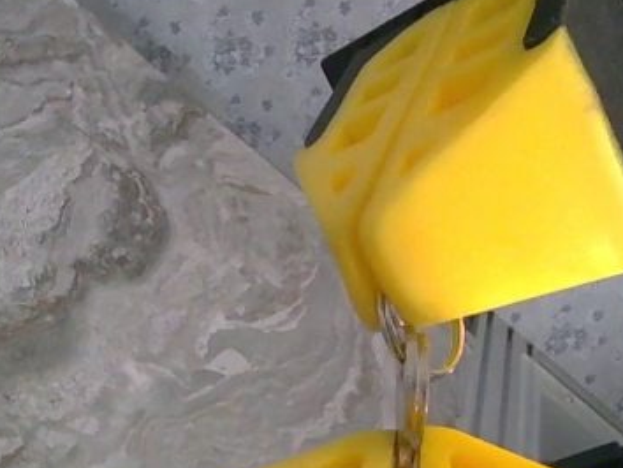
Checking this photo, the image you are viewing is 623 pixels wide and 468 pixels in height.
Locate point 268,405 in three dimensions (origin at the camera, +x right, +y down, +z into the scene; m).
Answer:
(-0.028, 0.116, 0.481)

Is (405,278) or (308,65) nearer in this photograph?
(405,278)

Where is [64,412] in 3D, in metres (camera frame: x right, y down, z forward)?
(-0.133, 0.097, 0.396)

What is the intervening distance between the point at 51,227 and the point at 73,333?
7.9cm

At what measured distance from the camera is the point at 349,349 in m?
0.567

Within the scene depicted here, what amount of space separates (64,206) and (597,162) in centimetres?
45.1

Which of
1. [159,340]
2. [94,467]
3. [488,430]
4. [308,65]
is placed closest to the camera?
[94,467]

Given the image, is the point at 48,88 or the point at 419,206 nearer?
the point at 419,206

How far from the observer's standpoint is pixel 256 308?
533 mm

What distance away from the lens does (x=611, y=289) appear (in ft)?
2.257

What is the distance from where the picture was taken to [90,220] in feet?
1.613

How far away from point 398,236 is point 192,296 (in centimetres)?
43.3

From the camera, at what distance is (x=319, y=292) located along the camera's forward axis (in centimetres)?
58.8

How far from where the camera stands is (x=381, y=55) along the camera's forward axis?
5.04 inches

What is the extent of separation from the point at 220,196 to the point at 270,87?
0.521 feet

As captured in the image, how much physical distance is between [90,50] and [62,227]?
0.208 metres

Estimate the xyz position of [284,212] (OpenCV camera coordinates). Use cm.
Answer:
(-2.3, -2.0, 63.0)

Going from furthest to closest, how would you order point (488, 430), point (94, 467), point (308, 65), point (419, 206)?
point (308, 65) > point (488, 430) > point (94, 467) > point (419, 206)

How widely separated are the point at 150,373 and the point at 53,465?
0.270 feet

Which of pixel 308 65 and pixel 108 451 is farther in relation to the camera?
pixel 308 65

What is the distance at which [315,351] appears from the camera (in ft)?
1.781

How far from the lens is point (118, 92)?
23.50 inches

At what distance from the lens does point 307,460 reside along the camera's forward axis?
0.082 meters
